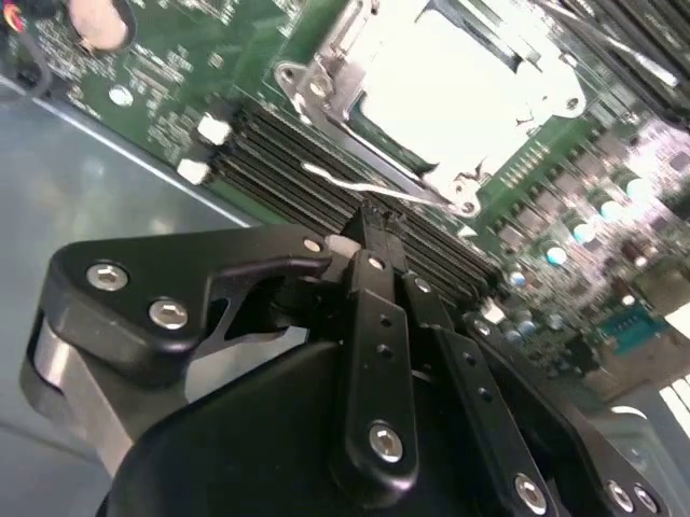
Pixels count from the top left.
Range to the thin silver locking lever at (x=346, y=184)?
Answer: approx. 18.6 centimetres
Give the range difference of the spot at (x=581, y=341) relative to the spot at (x=547, y=224).
Answer: approx. 3.2 centimetres
Which of these is closer to the viewer: the spot at (x=388, y=414) or the spot at (x=293, y=32)?
Answer: the spot at (x=388, y=414)
How far does the cpu cover at (x=330, y=77) lie from the point of view of this shot?
Answer: approx. 15.7 centimetres
How far is the spot at (x=155, y=389) from me, looking through this camera?
Answer: approx. 6.9 centimetres
